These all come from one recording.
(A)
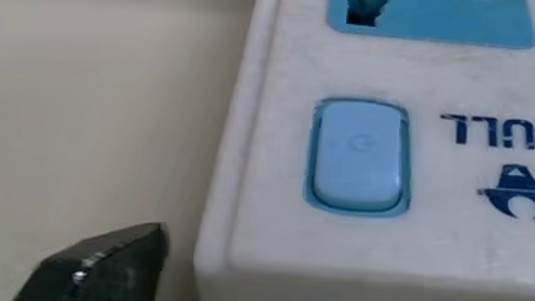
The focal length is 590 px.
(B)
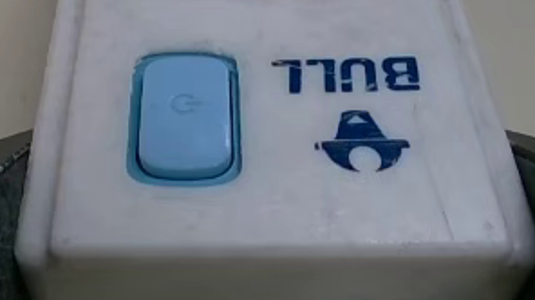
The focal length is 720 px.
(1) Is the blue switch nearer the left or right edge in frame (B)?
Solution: Left.
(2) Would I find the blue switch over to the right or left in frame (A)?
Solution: Right.
